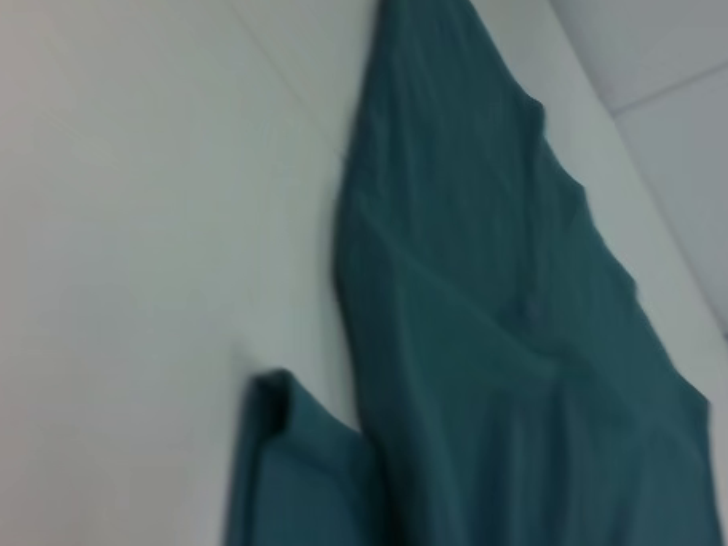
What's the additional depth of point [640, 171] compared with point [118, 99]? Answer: 81 cm
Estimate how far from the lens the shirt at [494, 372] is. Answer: 42 cm
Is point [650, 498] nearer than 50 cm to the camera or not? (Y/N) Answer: N
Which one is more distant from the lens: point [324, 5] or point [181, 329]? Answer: point [324, 5]
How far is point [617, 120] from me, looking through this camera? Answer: 103 cm
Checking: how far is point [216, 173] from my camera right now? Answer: 30 cm
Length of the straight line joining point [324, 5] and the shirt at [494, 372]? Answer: 18 cm
